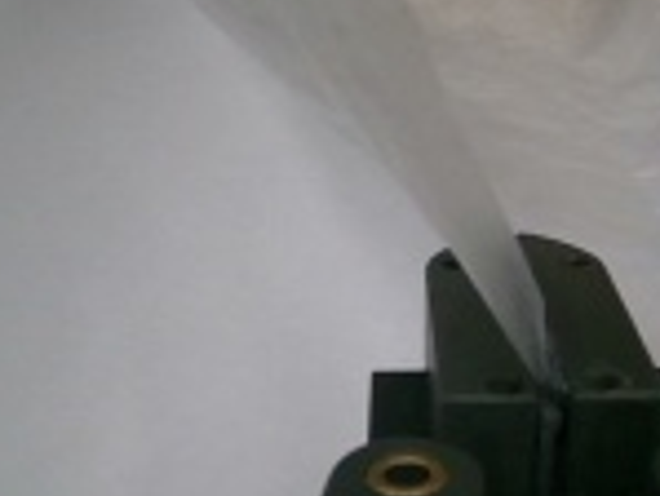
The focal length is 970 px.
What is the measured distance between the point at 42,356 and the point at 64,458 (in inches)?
0.84

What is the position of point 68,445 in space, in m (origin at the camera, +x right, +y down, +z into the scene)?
(-0.044, 0.034, 0.170)

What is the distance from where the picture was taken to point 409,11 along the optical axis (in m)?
0.213

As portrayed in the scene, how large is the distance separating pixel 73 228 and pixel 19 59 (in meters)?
0.053

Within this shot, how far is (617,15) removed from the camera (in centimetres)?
21.1

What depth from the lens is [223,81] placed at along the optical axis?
0.216 m

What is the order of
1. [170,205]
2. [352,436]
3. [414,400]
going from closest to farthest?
[414,400], [352,436], [170,205]

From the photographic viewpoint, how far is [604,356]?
0.273ft

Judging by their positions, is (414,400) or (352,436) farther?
(352,436)

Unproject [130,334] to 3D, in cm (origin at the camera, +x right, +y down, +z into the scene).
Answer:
(-3.6, 1.6, 18.1)

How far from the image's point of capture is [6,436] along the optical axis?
0.566 ft

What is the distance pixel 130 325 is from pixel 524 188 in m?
0.081

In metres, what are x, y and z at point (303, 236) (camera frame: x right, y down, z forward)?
(-0.005, -0.002, 0.188)

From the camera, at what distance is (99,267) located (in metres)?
0.191

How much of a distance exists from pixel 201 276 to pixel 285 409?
33 millimetres

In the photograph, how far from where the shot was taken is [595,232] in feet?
0.605

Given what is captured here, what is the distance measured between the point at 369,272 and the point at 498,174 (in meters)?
0.035

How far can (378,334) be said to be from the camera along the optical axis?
174mm

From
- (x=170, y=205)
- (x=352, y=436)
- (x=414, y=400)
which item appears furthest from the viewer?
(x=170, y=205)

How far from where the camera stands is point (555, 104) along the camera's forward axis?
0.663ft

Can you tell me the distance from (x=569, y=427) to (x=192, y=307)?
11.4cm

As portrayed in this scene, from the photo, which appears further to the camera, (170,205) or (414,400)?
(170,205)
